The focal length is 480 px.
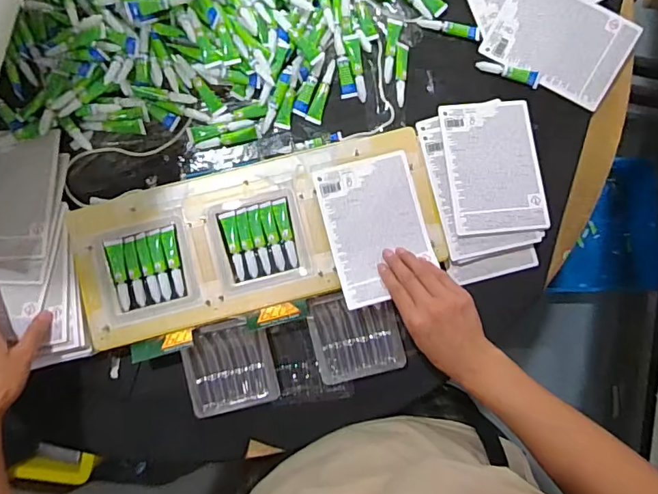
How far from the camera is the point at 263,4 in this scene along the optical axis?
0.594 meters

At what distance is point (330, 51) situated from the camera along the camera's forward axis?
612 millimetres

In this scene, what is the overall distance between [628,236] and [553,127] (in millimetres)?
905

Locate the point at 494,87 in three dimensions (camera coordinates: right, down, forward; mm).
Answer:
(214, -207, 621)

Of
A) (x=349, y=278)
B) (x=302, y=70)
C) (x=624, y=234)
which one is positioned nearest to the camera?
(x=349, y=278)

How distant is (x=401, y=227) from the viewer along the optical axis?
1.853ft

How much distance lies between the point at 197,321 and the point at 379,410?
288mm

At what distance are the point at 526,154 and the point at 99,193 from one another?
538mm

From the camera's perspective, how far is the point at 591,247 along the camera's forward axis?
1365 mm

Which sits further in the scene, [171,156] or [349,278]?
[171,156]

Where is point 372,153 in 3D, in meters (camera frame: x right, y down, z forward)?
(0.052, -0.112, 0.573)

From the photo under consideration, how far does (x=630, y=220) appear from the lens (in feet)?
4.380

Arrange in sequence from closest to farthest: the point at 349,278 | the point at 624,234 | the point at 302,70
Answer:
the point at 349,278
the point at 302,70
the point at 624,234

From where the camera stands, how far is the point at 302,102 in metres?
0.607

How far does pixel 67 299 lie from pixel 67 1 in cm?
36.9

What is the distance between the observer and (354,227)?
0.565 meters

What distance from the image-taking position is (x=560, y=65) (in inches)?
24.26

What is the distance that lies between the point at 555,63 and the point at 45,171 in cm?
65.5

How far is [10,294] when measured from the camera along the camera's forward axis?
1.792ft

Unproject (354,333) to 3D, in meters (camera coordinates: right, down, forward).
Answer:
(0.031, 0.106, 0.584)

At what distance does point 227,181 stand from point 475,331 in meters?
0.327

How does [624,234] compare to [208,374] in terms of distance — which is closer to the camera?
[208,374]

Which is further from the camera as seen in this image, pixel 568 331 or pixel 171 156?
pixel 568 331
